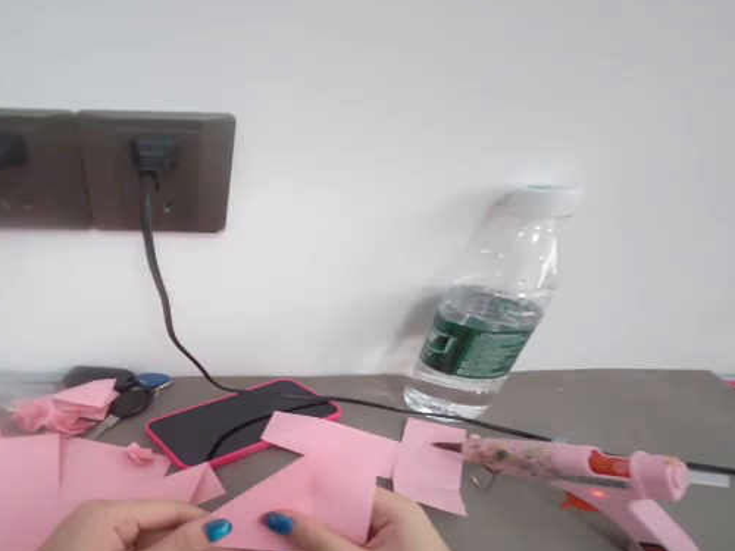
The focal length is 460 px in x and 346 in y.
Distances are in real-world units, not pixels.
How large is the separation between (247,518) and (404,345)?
25.5cm

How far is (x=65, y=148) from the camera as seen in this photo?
0.24 m

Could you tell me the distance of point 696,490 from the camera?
1.220 ft

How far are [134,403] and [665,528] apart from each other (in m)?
0.34

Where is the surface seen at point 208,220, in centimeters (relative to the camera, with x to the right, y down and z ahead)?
(-9.6, -4.8, 29.3)

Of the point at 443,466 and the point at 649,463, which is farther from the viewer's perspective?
the point at 443,466

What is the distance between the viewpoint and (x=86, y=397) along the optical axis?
0.29 m

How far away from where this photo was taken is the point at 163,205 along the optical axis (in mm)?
278

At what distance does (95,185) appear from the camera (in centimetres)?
25.9

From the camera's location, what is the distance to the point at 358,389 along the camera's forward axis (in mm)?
424

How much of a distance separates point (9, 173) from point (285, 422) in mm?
287

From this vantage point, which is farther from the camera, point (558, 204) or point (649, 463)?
point (558, 204)

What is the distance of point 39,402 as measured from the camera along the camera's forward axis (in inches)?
11.05

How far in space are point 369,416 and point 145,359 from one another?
202 mm

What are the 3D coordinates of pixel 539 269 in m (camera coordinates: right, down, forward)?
(0.098, 0.000, 0.346)

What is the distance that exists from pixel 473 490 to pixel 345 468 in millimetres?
86

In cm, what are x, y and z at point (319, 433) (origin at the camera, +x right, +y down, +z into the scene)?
(-2.8, 15.4, 33.2)

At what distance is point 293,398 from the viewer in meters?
0.37

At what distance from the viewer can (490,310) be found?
36.0cm

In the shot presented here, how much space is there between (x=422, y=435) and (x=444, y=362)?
0.07m
